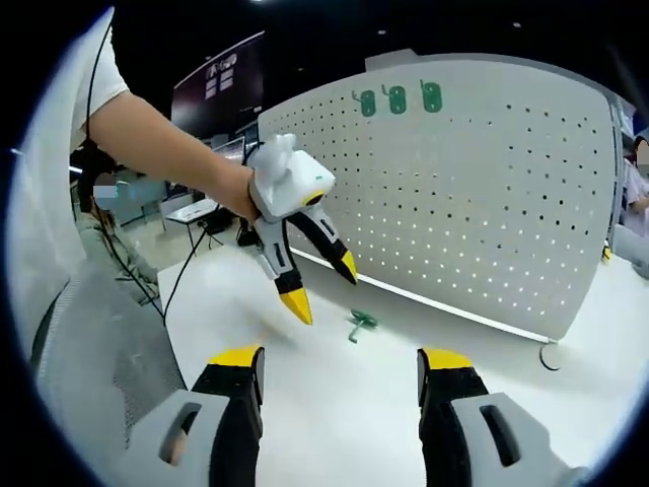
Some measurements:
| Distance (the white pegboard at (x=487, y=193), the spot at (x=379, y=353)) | 24 cm |
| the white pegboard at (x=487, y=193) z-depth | 21 cm |
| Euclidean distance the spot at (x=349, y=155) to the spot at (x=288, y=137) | 17 cm |
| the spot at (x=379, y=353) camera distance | 25 cm |
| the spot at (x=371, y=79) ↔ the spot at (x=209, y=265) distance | 56 cm |
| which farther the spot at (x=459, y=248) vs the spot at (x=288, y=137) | the spot at (x=459, y=248) |
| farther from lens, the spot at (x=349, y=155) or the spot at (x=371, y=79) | the spot at (x=349, y=155) |
